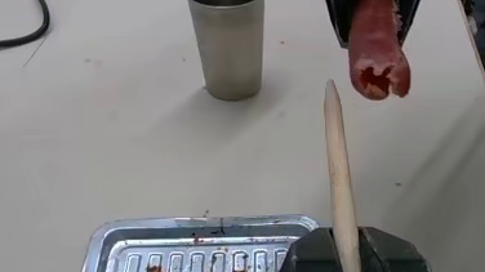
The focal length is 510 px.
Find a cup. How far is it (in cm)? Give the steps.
Position in the image: (227, 32)
Endpoints: (195, 35), (262, 35)
Apparent size = 262 - 195 = 67 px
Real size ≈ 5.0 cm
Distance = focal length × real size / apparent size = 510 × 5.0 / 67 = 38.1 cm
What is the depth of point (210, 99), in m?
0.41
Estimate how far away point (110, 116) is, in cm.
39.8
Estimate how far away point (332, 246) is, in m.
0.08
